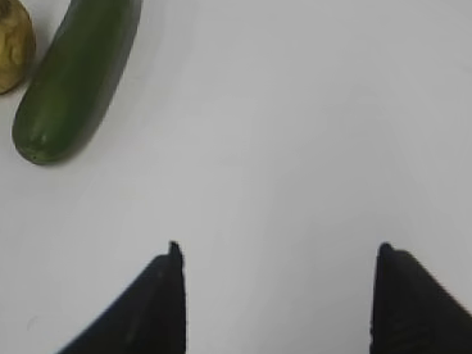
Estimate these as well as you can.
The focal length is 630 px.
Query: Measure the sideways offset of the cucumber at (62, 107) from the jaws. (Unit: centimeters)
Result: For the cucumber at (62, 107): 12.5cm to the left.
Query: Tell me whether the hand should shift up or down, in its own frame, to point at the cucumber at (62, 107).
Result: It's down.
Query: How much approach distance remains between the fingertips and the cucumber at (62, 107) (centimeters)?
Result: 26.1cm from the fingertips.
